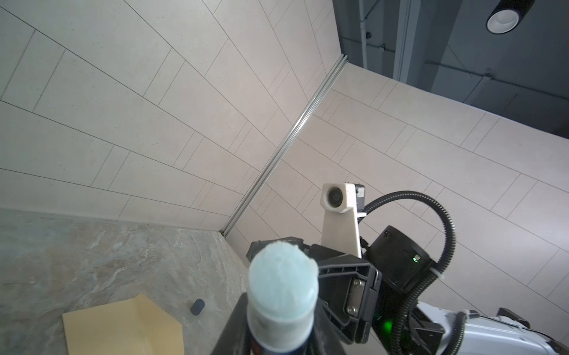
The nearer to the camera, of point (476, 30) and the envelope at (123, 328), is the envelope at (123, 328).
In this image, the depth of point (337, 103) is roughly 888 millimeters.
Point (435, 156) and point (341, 128) differ in depth, and the closer of them is point (435, 156).
Depth-wise, of point (281, 142) and point (97, 268), the nearer is point (97, 268).
Measured from the camera, point (161, 305) is 451 millimeters away.
The actual distance between point (337, 103) and the envelope at (123, 328) is close to 972 millimeters.
